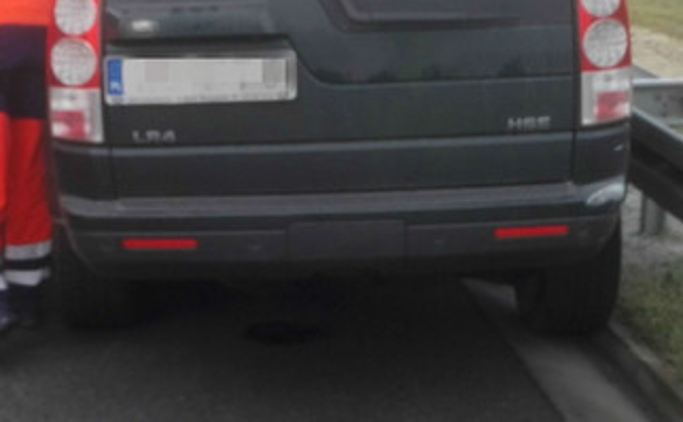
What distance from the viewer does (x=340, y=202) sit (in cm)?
420

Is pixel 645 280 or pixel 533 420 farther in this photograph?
pixel 645 280

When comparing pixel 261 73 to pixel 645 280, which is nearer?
pixel 261 73

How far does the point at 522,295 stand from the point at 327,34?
1.71 meters

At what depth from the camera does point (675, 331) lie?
506 centimetres

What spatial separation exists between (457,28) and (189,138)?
0.84 m

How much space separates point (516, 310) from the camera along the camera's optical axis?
573 centimetres

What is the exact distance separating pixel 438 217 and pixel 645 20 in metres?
15.7

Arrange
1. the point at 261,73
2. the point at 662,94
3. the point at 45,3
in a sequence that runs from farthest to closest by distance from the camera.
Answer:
1. the point at 662,94
2. the point at 45,3
3. the point at 261,73

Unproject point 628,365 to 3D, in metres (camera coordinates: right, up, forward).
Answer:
(0.96, -0.51, 4.97)

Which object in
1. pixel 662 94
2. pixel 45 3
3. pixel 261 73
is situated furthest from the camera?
pixel 662 94

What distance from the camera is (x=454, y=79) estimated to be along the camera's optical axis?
164 inches

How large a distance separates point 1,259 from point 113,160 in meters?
1.22

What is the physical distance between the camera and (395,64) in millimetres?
4132

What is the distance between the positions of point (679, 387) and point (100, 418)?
1.80 m

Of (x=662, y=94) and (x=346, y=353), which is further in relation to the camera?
(x=662, y=94)

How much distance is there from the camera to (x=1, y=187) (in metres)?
5.08

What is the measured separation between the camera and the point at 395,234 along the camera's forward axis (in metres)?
4.20

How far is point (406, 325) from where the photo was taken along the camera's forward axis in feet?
18.3

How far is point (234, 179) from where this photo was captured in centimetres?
420

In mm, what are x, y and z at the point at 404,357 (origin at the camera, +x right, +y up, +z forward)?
(219, -516, 5202)

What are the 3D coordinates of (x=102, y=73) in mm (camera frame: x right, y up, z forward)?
(-696, 401, 4157)

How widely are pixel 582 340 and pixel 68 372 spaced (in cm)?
186
